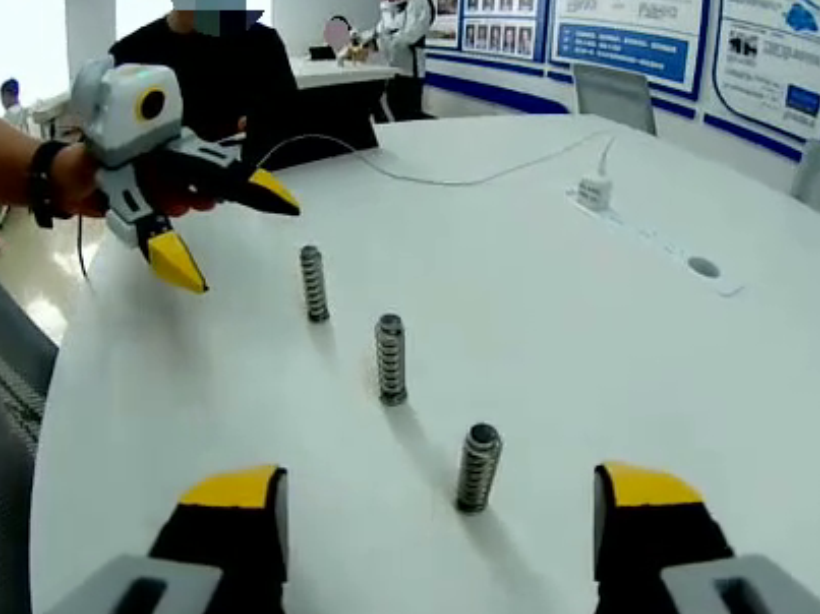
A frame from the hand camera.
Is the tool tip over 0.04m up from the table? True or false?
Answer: True
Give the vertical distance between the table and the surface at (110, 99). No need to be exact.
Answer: Around 0.17m
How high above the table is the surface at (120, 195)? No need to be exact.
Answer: Around 0.11m
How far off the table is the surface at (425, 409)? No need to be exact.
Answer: Around 0.00m
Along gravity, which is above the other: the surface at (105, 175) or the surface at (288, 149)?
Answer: The surface at (105, 175)
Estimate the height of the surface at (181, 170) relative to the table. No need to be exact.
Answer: Around 0.11m
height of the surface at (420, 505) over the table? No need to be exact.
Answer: Around 0.00m
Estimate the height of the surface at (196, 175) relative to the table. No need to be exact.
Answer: Around 0.10m
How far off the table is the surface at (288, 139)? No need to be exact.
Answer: Around 0.04m
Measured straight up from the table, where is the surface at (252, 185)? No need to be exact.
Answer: Around 0.09m
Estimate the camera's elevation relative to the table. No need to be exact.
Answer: Around 0.19m
